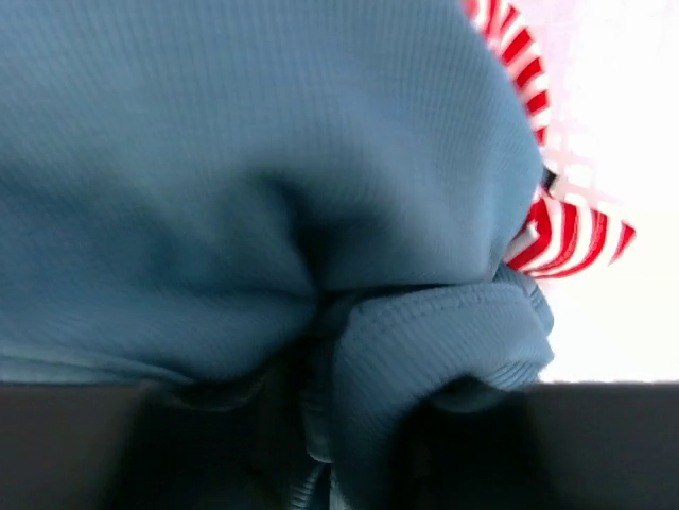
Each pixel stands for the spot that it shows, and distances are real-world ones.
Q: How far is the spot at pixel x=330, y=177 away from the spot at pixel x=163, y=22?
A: 0.034 metres
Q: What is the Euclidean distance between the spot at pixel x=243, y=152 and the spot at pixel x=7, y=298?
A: Best guess: 0.049 metres.
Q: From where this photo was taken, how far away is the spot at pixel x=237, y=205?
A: The depth is 0.075 metres.
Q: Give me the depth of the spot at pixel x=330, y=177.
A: Maybe 0.074 metres.
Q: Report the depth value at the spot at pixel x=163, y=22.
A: Maybe 0.060 metres.
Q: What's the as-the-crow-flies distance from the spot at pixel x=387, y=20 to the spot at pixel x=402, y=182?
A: Somewhere around 0.028 metres.
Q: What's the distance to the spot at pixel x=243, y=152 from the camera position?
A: Roughly 0.069 metres.
